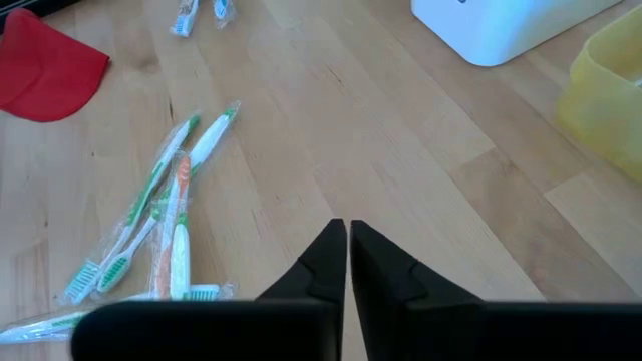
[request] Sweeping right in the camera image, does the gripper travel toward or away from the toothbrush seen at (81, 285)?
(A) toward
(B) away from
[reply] (B) away from
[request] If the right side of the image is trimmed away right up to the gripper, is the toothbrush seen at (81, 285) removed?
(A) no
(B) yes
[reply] (A) no
